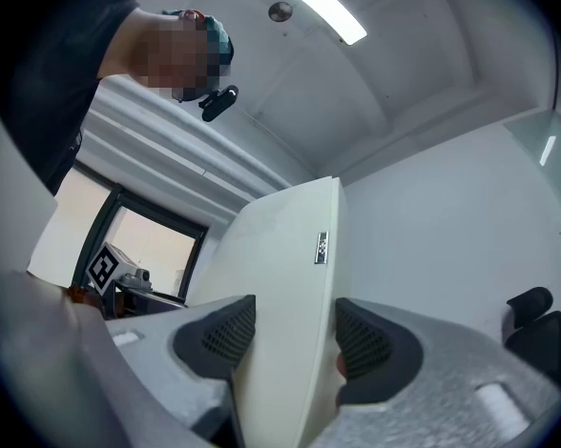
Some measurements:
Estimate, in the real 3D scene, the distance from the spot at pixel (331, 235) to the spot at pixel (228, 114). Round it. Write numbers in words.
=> seven feet
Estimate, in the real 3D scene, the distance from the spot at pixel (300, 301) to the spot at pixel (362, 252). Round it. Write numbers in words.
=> four feet
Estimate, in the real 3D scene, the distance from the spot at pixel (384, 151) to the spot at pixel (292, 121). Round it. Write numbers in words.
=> five feet
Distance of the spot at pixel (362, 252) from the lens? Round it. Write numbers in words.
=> four feet
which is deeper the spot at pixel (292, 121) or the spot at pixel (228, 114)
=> the spot at pixel (292, 121)
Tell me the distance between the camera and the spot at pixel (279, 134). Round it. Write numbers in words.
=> seven feet
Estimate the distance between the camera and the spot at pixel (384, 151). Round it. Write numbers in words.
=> five feet
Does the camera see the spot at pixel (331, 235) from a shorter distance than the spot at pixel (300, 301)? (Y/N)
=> N
